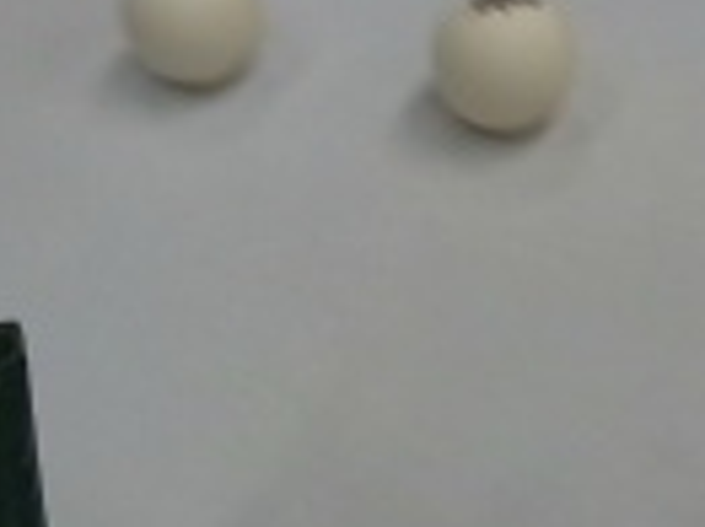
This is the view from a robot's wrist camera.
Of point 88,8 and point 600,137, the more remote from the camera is point 88,8.
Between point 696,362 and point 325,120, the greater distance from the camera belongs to point 325,120.
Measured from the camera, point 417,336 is 29 centimetres away.
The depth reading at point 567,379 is 28 centimetres.
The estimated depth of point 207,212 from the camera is 33 centimetres.
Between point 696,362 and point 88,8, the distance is 23 centimetres.
